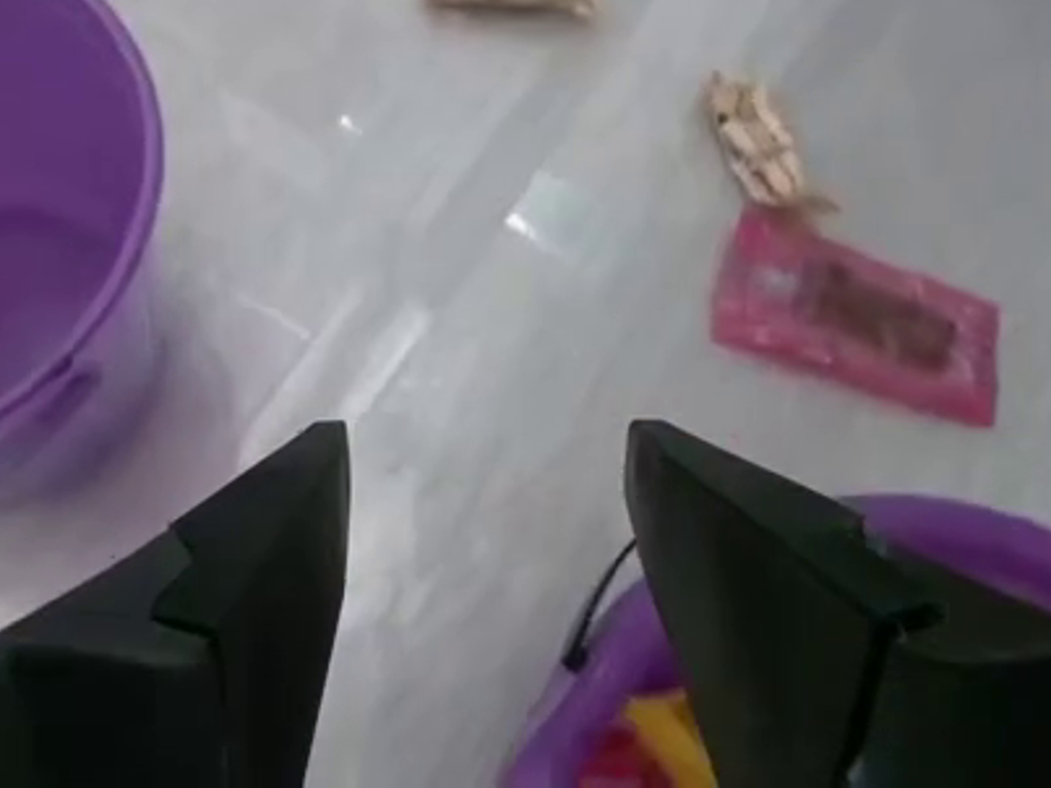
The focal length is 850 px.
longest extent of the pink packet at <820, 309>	11 cm
